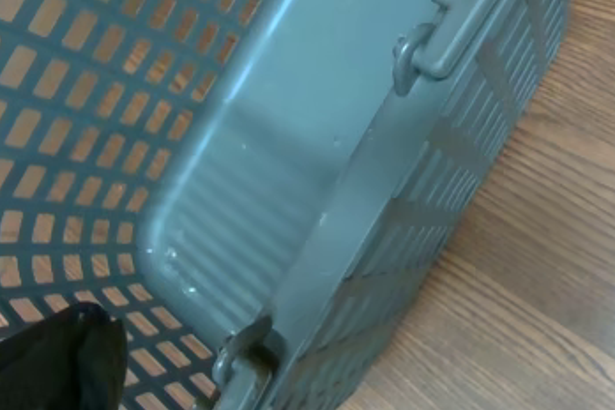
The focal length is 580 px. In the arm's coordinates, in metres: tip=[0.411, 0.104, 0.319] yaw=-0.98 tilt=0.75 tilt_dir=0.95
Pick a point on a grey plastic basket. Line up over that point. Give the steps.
Grey plastic basket: at (197, 36)
Going straight down, the gripper lands at: (539, 292)
Offset right in the image: about -0.239 m
Offset up in the image: about 0.188 m
Image right, in the arm's axes = (cos(yaw), sin(yaw)) = (cos(-0.98), sin(-0.98)) = (0.557, -0.830)
Image up, in the arm's axes = (-sin(yaw), cos(yaw)) = (0.830, 0.557)
Move = offset right * image right + offset up * image up = -0.239 * (0.557, -0.830) + 0.188 * (0.830, 0.557) = (0.023, 0.303) m
Goal = tip + move = (0.411, 0.104) + (0.023, 0.303) = (0.434, 0.407) m
Length of the move = sqrt(0.023^2 + 0.303^2) = 0.304 m
Lined up before moving (within 0.02 m)? 0.304 >= 0.02, so no
